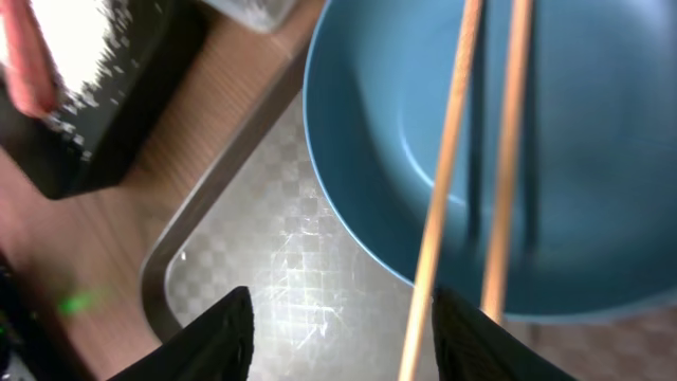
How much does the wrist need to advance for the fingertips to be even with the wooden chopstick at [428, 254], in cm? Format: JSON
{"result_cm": 6.0}
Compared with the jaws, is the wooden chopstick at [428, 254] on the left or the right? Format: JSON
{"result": "right"}
